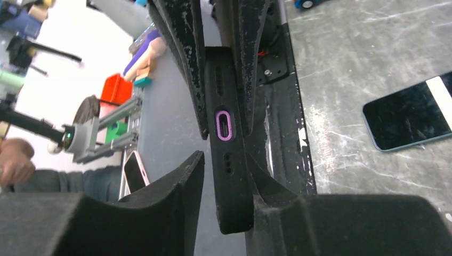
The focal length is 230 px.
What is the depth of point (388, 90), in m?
0.307
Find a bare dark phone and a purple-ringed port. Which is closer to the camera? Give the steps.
Bare dark phone: pixel (408, 120), depth ≈ 28.0 cm
Purple-ringed port: pixel (225, 132), depth ≈ 8.7 cm
Compare the depths: 8.7 < 28.0
Closer to the camera: purple-ringed port
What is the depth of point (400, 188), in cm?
27.2
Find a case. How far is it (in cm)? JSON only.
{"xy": [226, 176], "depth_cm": 8.3}
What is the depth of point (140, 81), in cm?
74.2
